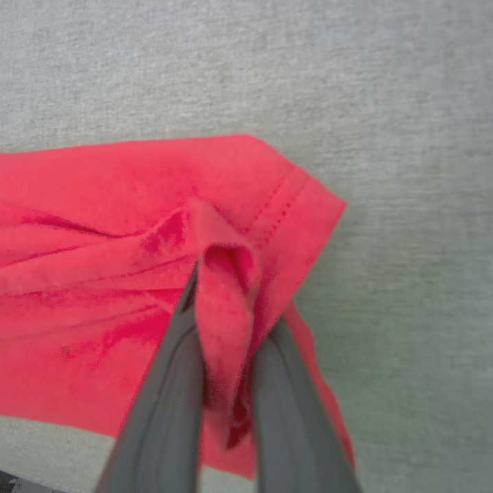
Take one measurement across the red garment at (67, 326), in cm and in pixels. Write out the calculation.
Real size ≈ 12.8 cm
Edge pixels: (63, 148), (70, 424)
Size in the image = √((70 − 63)² + (424 − 148)²) = 276 px
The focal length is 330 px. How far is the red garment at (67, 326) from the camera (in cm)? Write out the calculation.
Distance from the camera = focal length × real size / size in the image = 330 × 12.8 / 276 = 15.3 cm
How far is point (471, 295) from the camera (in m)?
0.11
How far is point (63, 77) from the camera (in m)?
0.17
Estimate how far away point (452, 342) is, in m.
0.11
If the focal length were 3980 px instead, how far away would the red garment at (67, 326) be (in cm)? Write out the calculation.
Distance from the camera = focal length × real size / size in the image = 3980 × 12.8 / 276 = 184.6 cm
